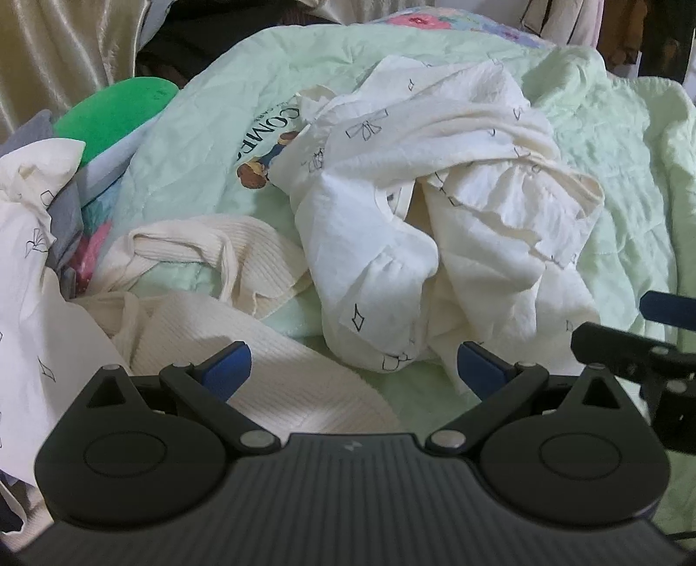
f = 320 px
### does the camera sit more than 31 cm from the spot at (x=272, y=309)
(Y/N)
N.

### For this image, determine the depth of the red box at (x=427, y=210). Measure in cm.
Not in frame.

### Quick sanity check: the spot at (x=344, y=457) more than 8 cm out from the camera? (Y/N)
N.

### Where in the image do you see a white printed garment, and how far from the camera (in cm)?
(x=418, y=244), 16.3 cm

